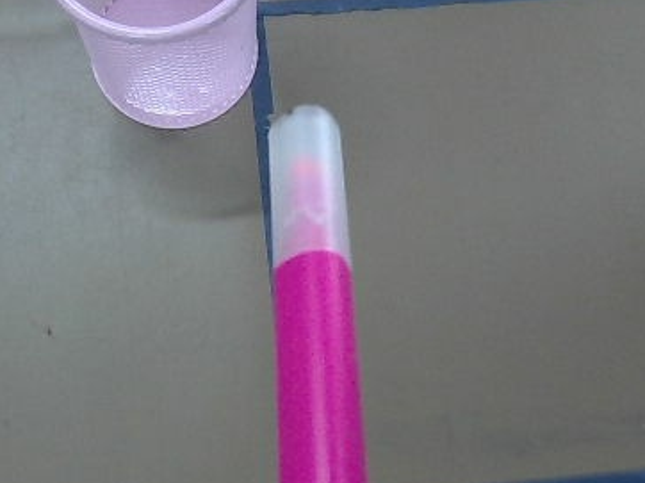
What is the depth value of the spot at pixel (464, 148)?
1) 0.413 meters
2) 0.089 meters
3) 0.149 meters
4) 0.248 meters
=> 1) 0.413 meters
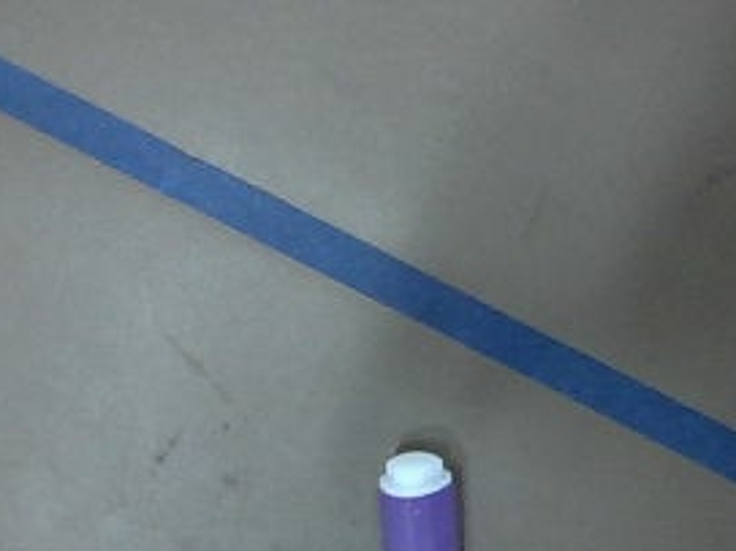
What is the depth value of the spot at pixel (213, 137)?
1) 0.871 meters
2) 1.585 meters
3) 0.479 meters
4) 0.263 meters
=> 4) 0.263 meters
